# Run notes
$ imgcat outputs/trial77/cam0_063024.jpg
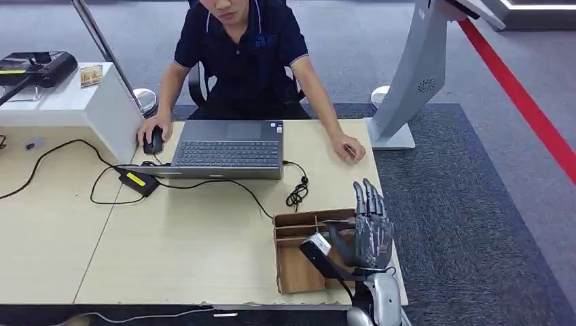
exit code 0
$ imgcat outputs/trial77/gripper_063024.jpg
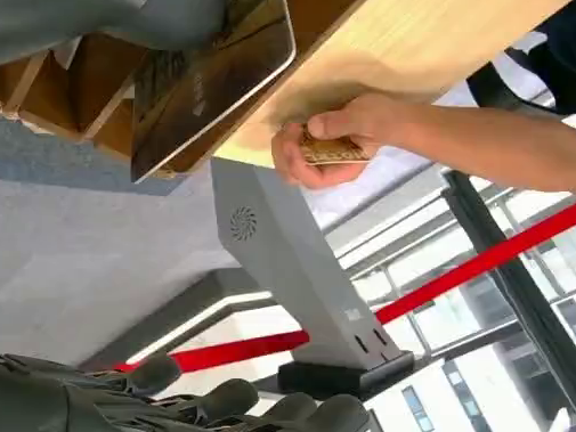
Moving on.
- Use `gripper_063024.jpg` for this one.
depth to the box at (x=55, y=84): 162 mm
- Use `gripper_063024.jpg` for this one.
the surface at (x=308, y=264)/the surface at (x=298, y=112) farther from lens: the surface at (x=308, y=264)
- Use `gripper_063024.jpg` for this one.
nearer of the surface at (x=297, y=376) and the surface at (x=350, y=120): the surface at (x=350, y=120)
